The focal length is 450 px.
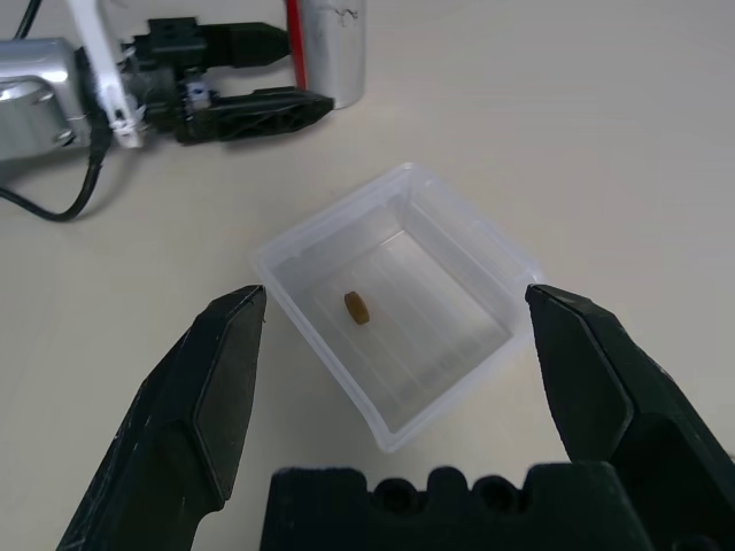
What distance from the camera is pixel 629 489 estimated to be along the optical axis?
0.265 ft

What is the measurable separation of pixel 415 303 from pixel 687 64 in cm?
32.6

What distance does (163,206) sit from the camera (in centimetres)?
31.1

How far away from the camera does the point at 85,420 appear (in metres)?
0.227

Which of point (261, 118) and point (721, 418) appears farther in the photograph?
point (261, 118)

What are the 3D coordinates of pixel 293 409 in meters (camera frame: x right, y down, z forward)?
(-0.033, 0.068, 0.229)

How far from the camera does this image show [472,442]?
21.4 cm

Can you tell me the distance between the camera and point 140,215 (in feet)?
1.009

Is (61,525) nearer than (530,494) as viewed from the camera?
No

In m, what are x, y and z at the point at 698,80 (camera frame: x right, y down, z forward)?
(0.271, -0.154, 0.356)

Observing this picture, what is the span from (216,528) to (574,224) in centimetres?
25.8

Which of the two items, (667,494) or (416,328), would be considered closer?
(667,494)

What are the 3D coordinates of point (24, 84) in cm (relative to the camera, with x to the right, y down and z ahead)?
(-18.5, -10.6, 25.1)

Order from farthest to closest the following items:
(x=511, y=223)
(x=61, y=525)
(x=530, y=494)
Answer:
(x=511, y=223) → (x=61, y=525) → (x=530, y=494)

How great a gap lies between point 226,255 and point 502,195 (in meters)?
0.181

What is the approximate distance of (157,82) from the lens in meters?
0.275

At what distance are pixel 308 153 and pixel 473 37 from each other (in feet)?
0.666

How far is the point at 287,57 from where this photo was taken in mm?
379

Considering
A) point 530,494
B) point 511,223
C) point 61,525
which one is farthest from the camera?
point 511,223

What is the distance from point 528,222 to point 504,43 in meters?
0.211

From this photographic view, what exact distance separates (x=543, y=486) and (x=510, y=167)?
0.284m

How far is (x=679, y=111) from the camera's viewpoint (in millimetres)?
336

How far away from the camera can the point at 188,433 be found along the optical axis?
0.082m
